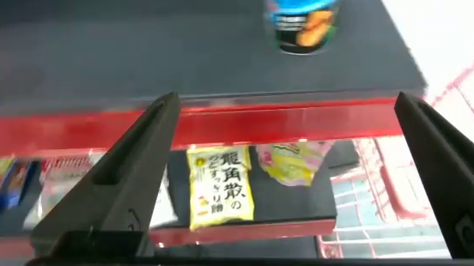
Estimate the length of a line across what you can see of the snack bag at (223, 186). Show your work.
Real size ≈ 12.9 cm
Edges: (191, 189), (249, 185)
Size in the image = √((249 - 191)² + (189 - 185)²) = 58 px
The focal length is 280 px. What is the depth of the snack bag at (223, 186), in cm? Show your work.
Depth = focal length · real size / size in the image = 280 · 12.9 / 58 = 62.3 cm
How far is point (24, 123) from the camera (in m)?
0.23
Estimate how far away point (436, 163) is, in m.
0.09
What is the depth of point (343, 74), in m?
0.28
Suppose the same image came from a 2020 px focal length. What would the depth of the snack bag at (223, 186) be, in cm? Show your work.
Depth = focal length · real size / size in the image = 2020 · 12.9 / 58 = 449.3 cm
